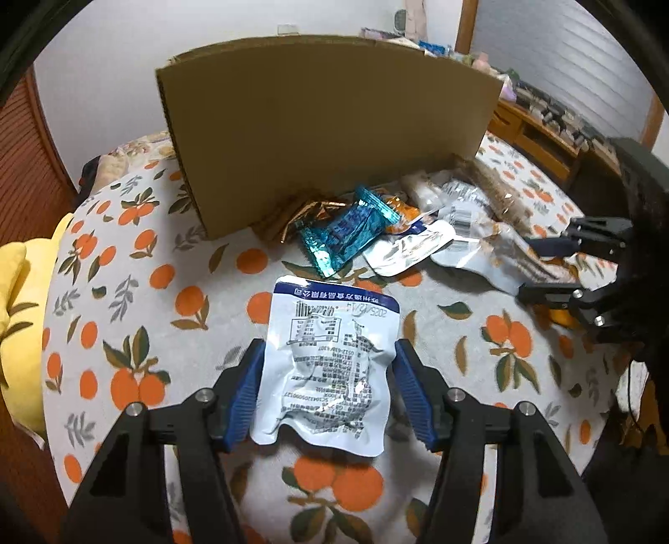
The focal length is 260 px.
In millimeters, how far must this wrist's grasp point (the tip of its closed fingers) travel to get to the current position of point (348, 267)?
52

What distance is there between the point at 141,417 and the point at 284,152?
0.498 ft

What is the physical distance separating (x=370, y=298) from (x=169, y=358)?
0.116 metres

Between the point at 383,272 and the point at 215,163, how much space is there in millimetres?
120

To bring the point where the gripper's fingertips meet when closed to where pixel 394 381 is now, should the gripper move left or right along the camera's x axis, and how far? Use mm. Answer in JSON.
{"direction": "right", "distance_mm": 31}

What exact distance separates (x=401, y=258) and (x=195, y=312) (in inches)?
5.18

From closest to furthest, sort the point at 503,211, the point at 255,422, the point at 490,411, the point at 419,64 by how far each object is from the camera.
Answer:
1. the point at 490,411
2. the point at 255,422
3. the point at 419,64
4. the point at 503,211

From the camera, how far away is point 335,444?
92 millimetres

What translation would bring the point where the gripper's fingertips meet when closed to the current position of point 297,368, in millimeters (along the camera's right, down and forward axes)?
(-15, 4, -26)

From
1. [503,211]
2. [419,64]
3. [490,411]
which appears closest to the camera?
[490,411]

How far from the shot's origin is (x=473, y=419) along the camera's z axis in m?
0.062

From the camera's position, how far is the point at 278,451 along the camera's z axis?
0.322ft

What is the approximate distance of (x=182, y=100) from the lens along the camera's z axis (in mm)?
84

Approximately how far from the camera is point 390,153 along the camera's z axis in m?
0.188

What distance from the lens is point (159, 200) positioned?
0.631ft

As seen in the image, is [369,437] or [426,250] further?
[426,250]

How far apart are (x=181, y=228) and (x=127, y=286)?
2.44 inches

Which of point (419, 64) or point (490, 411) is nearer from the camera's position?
point (490, 411)

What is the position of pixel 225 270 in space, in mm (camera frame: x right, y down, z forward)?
(-68, -5, 154)

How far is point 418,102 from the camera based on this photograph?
0.499ft

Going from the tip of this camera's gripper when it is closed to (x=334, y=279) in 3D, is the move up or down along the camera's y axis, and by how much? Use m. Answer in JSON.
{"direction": "up", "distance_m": 0.034}

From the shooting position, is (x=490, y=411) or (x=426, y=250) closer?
(x=490, y=411)

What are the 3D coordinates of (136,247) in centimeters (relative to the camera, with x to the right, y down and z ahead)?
(-15.6, -2.4, 16.0)

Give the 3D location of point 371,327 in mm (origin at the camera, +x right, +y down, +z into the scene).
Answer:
(19, 24, 119)

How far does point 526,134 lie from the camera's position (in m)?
0.885

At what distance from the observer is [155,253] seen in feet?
0.518

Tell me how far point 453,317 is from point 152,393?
182mm
